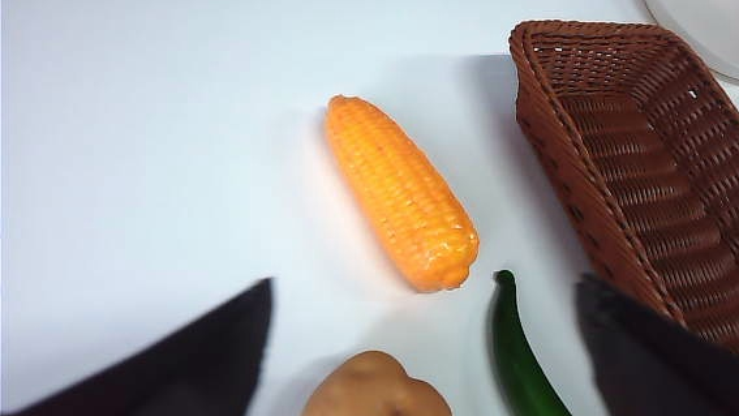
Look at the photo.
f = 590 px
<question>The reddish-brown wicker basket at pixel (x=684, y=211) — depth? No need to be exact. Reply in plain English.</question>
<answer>The range from the camera to the reddish-brown wicker basket is 450 mm.</answer>
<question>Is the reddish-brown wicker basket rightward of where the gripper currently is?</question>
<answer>yep</answer>
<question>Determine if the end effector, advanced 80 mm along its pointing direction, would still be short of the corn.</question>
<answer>yep</answer>
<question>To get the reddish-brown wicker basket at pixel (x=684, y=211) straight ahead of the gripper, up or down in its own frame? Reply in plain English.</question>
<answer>For pointing at the reddish-brown wicker basket at pixel (x=684, y=211), the required vertical shift in the gripper frame is down.</answer>
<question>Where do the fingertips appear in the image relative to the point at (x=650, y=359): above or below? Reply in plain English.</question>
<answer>The fingertips appear above the point at (x=650, y=359) in the image.</answer>
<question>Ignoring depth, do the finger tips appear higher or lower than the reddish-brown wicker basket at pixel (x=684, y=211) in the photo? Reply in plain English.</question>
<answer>In the photo, the finger tips appear lower than the reddish-brown wicker basket at pixel (x=684, y=211).</answer>
